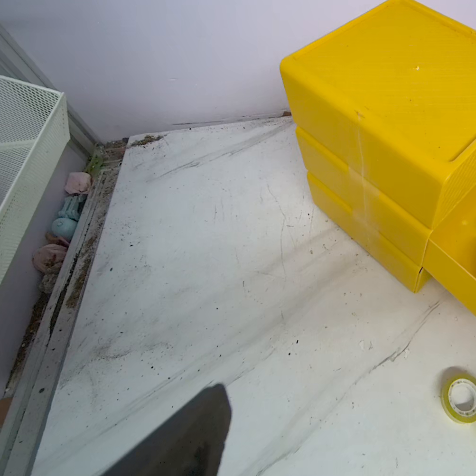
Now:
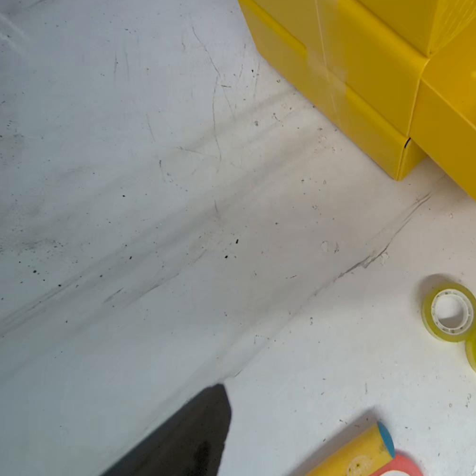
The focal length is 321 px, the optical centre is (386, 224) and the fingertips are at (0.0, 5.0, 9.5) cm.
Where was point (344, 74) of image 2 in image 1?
[378, 227]
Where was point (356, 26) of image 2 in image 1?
[389, 209]
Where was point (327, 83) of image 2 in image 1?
[366, 229]
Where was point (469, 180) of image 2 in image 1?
[463, 297]
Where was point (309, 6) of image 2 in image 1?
[359, 193]
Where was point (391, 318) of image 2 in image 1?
[414, 402]
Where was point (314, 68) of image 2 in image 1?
[357, 220]
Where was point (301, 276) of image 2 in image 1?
[345, 368]
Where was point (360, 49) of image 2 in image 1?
[391, 219]
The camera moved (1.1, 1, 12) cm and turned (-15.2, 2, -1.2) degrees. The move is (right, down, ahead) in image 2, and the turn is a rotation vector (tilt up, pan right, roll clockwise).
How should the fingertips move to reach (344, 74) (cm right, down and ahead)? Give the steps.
Same point in image 1: (378, 227)
Lens distortion: small, but non-square pixels can throw off triangulation
Depth ≈ 23.9 cm
Right of the camera ≈ -3.1 cm
Down from the camera ≈ -10.5 cm
Offset = (right, down, depth) − fingertips = (-3.1, -10.5, 23.9) − (0.0, 5.0, 9.5) = (-3.1, -15.5, 14.4) cm
Between the fingers? no
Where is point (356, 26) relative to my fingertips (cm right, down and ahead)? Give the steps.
Same point in image 1: (389, 209)
Lens distortion: small, but non-square pixels can throw off triangulation
Depth ≈ 18.9 cm
Right of the camera ≈ -1.8 cm
Down from the camera ≈ -11.0 cm
Offset = (right, down, depth) − fingertips = (-1.8, -11.0, 18.9) − (0.0, 5.0, 9.5) = (-1.8, -16.0, 9.4) cm
Between the fingers? no
